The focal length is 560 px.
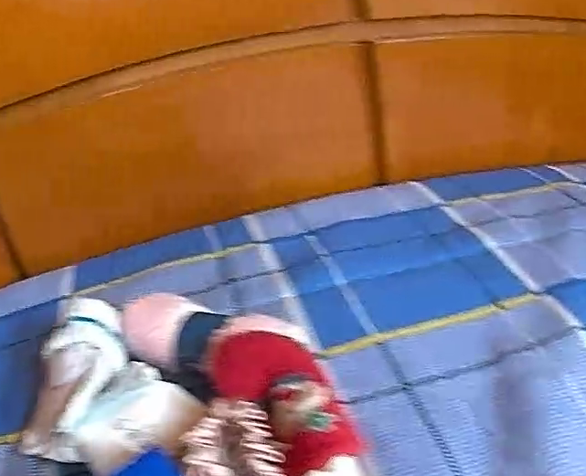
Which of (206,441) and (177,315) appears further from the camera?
(177,315)

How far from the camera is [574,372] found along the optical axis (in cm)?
31.2

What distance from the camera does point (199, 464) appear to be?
225 millimetres

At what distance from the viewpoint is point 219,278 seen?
44.8 cm

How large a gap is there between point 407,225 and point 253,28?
22.6cm

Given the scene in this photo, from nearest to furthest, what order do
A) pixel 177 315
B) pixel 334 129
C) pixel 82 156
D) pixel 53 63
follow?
pixel 177 315, pixel 53 63, pixel 82 156, pixel 334 129

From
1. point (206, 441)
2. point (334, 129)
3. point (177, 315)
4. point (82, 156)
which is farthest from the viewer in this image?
point (334, 129)

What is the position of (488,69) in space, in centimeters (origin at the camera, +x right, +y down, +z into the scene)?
(21.5, -19.6, 58.0)

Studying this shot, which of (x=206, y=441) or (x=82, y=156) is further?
(x=82, y=156)

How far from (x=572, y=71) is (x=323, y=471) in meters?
0.587

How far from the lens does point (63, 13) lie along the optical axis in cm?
44.4

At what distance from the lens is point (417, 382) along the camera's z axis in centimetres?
32.1

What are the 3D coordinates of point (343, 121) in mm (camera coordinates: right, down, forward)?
(52, -120, 565)

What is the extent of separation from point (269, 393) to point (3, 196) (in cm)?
35.9

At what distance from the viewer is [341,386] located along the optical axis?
325 millimetres

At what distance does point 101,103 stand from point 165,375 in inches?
10.89

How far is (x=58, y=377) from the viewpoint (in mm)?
303

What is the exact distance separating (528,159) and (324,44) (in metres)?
0.283

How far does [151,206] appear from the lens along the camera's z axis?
1.782ft

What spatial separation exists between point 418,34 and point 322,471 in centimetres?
46.1

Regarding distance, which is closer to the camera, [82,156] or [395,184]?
[82,156]

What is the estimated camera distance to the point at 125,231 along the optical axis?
54.4 centimetres

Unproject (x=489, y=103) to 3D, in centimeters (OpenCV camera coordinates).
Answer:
(21.9, -16.2, 59.8)
